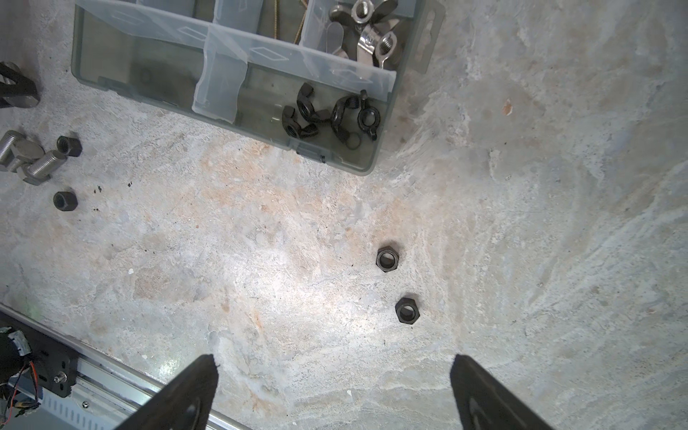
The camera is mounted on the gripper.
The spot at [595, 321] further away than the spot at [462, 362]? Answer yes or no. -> Yes.
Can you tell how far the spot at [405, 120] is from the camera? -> 0.222 m or so.
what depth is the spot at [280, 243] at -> It's 0.264 m away.
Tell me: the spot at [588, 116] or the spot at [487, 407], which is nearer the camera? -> The spot at [487, 407] sits closer.
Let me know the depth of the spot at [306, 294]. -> It's about 0.266 m away.
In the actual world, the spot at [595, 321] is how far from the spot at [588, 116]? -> Roughly 0.164 m.
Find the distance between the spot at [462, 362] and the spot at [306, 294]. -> Just about 0.197 m.
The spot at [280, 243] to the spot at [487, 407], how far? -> approx 0.222 m
